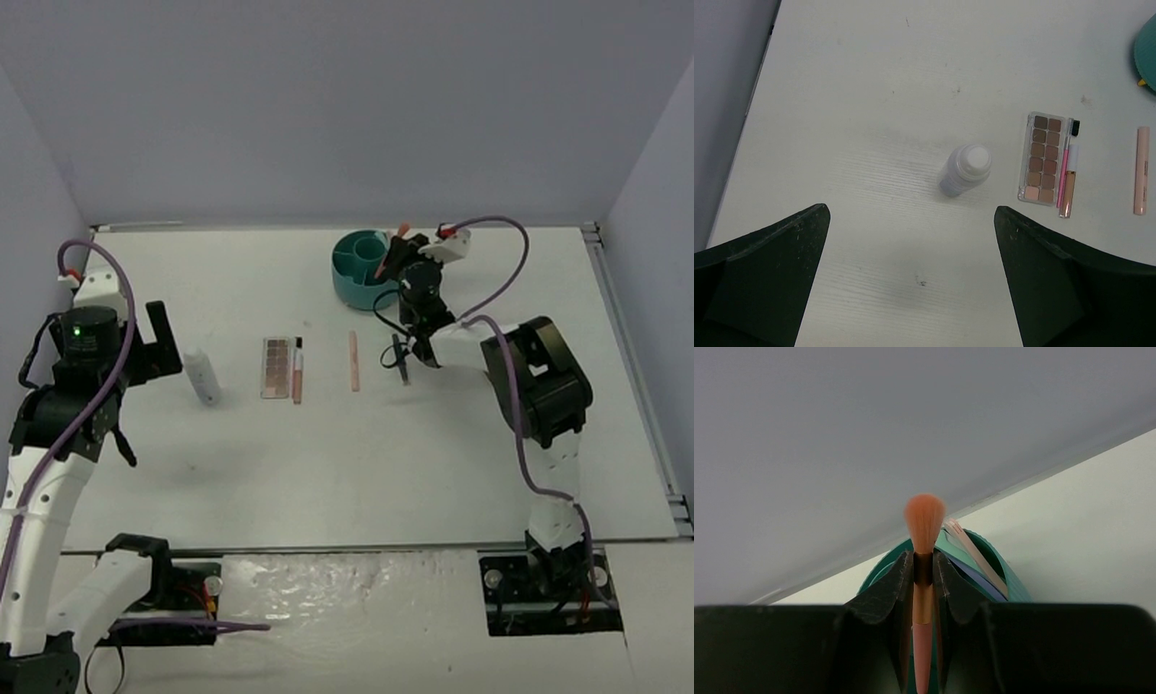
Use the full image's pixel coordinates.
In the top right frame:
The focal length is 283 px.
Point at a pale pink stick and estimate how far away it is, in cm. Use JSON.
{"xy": [1142, 169], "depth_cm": 40.5}
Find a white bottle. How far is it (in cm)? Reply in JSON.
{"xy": [964, 169], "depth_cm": 24.7}
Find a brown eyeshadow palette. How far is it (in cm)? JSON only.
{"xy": [1045, 165], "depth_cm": 39.9}
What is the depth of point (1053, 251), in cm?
8.4
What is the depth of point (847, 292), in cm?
36.5
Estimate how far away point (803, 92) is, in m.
0.403
